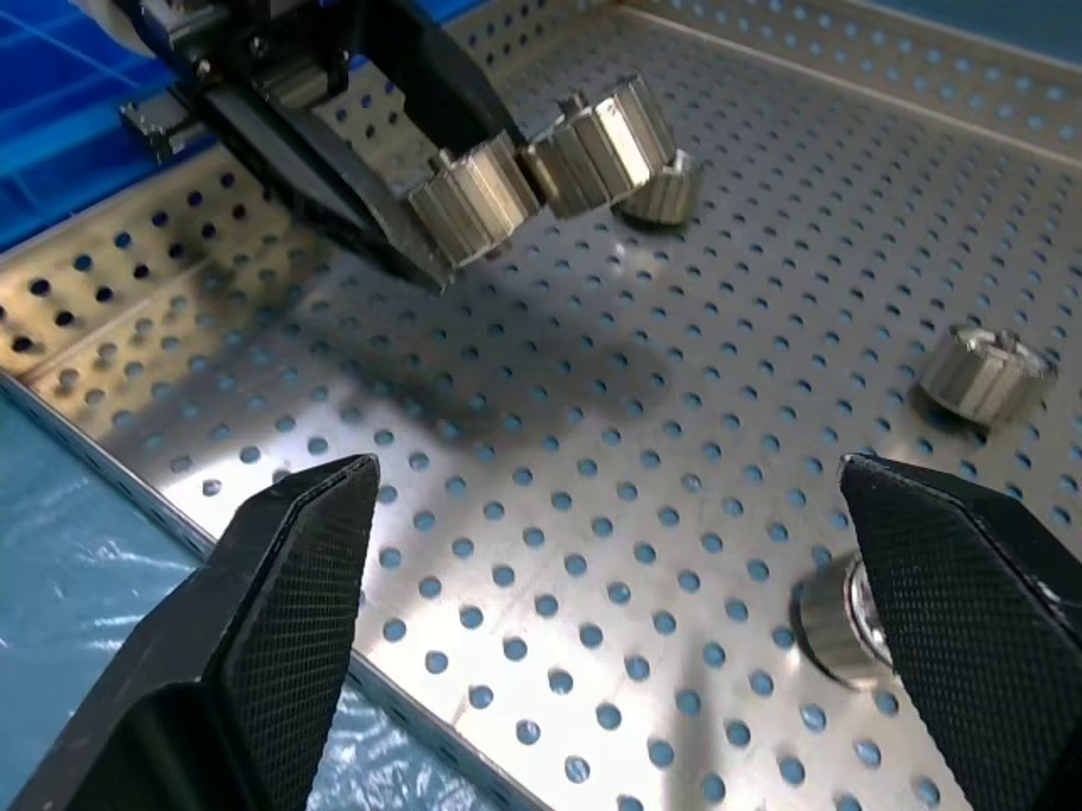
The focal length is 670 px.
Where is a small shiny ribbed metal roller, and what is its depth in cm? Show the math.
Location: (983, 372)
Opposite edges: (957, 414), (1016, 335)
Size in the image = √((1016 - 957)² + (414 - 335)²) = 99 px
True size ≈ 3.5 cm
Distance = focal length × true size / size in the image = 670 × 3.5 / 99 = 23.7 cm
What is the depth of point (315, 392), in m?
0.222
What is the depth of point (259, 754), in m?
0.061
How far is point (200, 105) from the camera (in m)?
0.162
